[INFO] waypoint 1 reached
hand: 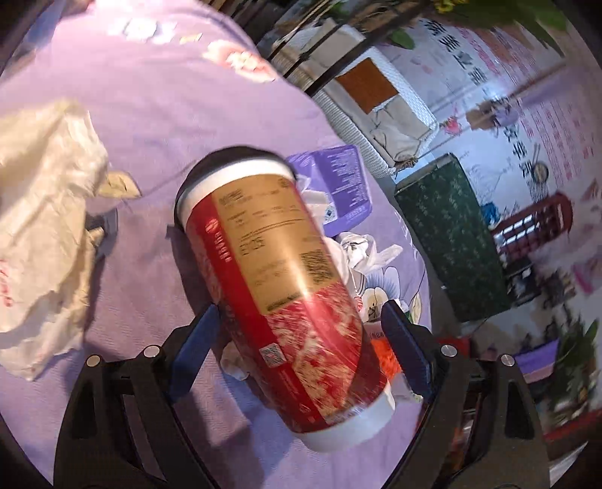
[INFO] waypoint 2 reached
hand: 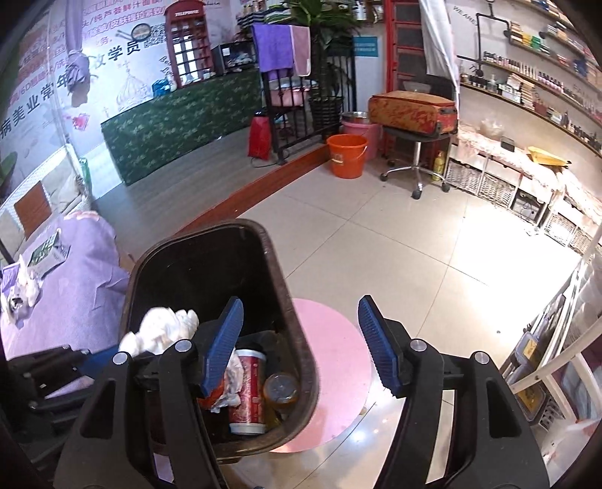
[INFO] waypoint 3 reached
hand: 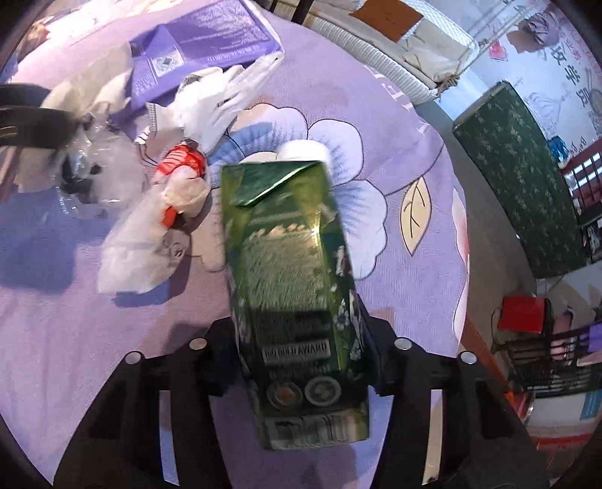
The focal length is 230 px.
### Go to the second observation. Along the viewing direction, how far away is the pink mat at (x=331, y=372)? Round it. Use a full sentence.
The distance between the lens and the pink mat at (x=331, y=372) is 41 centimetres.

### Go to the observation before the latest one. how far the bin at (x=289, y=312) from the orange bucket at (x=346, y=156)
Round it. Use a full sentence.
The orange bucket at (x=346, y=156) lies at a distance from the bin at (x=289, y=312) of about 143 centimetres.

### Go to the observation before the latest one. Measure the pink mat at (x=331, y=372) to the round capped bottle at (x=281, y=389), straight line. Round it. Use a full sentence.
Going straight from the pink mat at (x=331, y=372) to the round capped bottle at (x=281, y=389) covers 16 centimetres.

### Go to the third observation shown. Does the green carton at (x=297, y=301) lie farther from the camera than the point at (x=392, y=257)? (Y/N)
N

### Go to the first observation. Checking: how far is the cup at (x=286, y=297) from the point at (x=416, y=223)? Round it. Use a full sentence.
The Euclidean distance from the cup at (x=286, y=297) to the point at (x=416, y=223) measures 227 centimetres.

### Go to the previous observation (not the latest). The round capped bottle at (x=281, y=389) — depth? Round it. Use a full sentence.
Measured from the camera, the round capped bottle at (x=281, y=389) is 29 centimetres away.

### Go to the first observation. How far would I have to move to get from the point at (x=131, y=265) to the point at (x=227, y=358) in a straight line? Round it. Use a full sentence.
distance from the point at (x=131, y=265) to the point at (x=227, y=358) is roughly 9 centimetres

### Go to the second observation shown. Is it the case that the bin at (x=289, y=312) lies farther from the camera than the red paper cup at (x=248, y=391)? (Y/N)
N

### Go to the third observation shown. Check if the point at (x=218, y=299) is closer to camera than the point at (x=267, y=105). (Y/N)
Y

